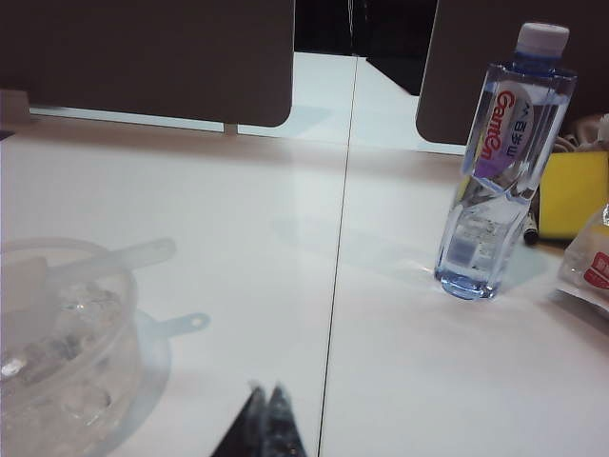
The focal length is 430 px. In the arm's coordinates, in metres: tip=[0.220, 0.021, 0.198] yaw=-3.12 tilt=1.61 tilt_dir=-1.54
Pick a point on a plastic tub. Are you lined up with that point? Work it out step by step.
Plastic tub: pixel (56, 344)
Going straight down, the gripper lands: below the image
Gap right in the image ~ -0.162 m
Gap up in the image ~ 0.155 m
Image right, in the arm's axes = (cos(yaw), sin(yaw)) = (cos(-3.12), sin(-3.12)) = (-1.000, -0.022)
Image up, in the arm's axes = (-sin(yaw), cos(yaw)) = (0.022, -1.000)
Move = gap right * image right + gap up * image up = -0.162 * (-1.000, -0.022) + 0.155 * (0.022, -1.000) = (0.165, -0.151) m
New position = tip + move = (0.220, 0.021) + (0.165, -0.151) = (0.385, -0.130) m
Distance to move = sqrt(0.165**2 + (-0.151)**2) = 0.224 m
Lined up (within 0.02 m)? 0.224 >= 0.02, so no
